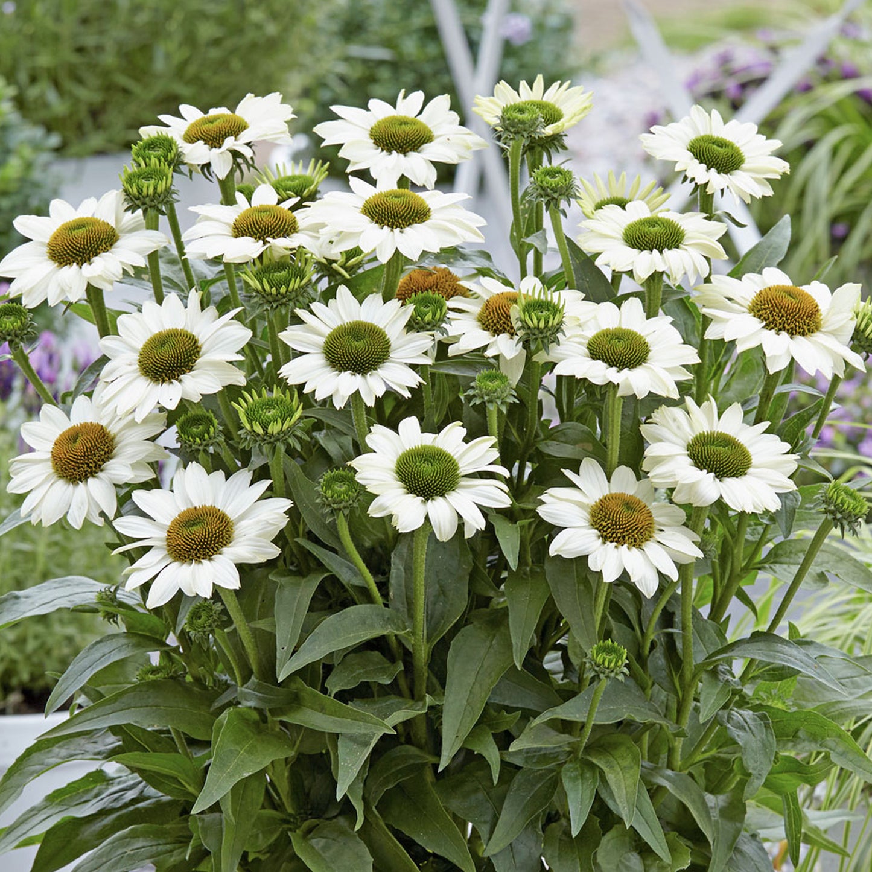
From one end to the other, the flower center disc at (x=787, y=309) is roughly 3.4 cm.
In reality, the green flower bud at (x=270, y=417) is 3.4 cm wide.
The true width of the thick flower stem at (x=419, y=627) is 0.7 cm.
